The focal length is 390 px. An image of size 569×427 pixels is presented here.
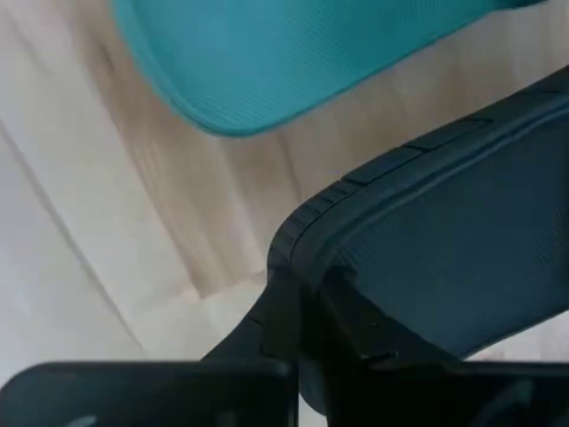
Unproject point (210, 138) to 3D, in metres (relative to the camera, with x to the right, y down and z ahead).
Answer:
(-0.039, -0.039, 0.200)

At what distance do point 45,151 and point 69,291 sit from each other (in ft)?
0.243

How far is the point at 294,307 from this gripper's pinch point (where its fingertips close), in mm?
31

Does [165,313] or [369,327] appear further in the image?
[165,313]

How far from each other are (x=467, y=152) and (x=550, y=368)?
0.077 m

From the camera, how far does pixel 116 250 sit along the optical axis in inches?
7.87

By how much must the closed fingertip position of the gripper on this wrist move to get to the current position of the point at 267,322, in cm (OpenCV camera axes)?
(-0.8, 0.1, -3.9)

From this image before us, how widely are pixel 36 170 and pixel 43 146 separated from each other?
12 mm

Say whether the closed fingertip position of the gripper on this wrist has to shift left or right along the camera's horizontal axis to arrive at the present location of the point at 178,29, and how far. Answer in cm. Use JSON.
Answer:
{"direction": "left", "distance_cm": 3.7}

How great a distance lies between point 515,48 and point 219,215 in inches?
6.91

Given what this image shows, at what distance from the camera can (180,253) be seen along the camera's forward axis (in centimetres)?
21.4

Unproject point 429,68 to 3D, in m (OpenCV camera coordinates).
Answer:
(0.077, -0.077, 0.207)

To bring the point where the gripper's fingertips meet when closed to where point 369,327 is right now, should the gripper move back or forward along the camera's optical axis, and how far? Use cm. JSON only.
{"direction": "back", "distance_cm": 3.9}

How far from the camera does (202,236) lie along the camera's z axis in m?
0.215

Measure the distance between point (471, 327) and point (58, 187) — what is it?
0.201m

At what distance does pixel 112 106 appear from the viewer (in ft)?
0.583

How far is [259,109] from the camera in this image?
0.131 meters

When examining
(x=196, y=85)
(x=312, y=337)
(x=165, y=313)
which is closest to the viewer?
(x=312, y=337)

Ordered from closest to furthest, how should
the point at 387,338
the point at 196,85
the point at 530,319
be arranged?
the point at 387,338, the point at 196,85, the point at 530,319

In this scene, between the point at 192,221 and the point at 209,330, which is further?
the point at 209,330

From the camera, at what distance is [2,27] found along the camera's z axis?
15.3 centimetres

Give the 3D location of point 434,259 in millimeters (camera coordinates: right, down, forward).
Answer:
(59, 18, 155)

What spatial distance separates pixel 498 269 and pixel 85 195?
0.637 feet

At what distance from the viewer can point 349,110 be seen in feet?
0.729

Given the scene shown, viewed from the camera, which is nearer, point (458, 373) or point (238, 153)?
point (458, 373)

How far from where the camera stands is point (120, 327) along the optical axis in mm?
215

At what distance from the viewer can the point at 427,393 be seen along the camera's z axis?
4.3cm
